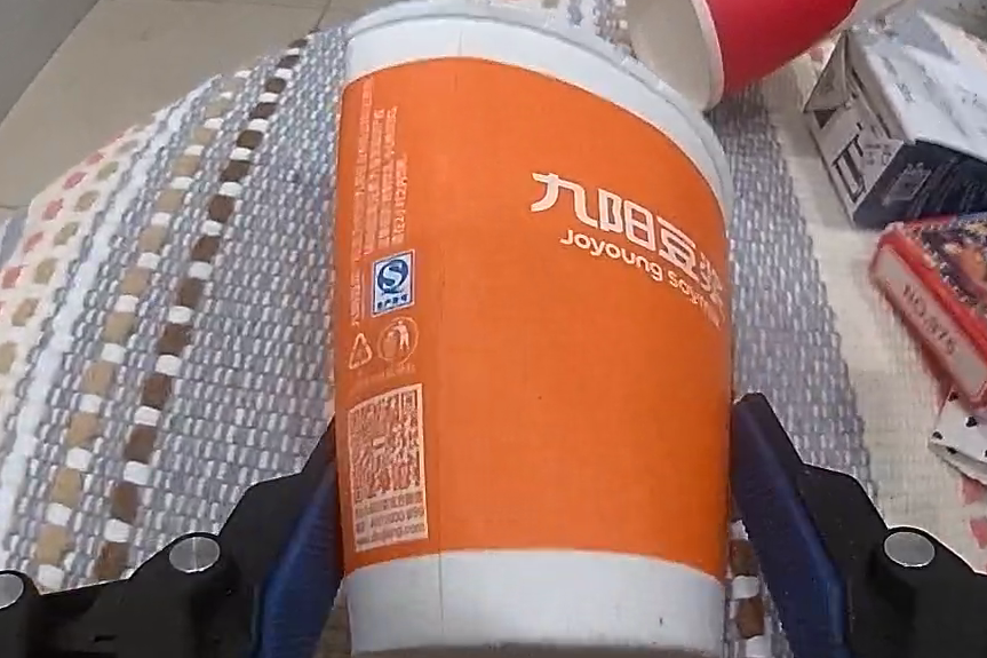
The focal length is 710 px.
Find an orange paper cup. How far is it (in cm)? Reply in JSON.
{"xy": [533, 349], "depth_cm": 9.6}
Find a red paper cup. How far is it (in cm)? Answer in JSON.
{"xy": [711, 24], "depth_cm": 18.9}
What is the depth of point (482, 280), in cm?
10.0
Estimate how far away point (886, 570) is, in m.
0.07
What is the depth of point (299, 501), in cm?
8.7
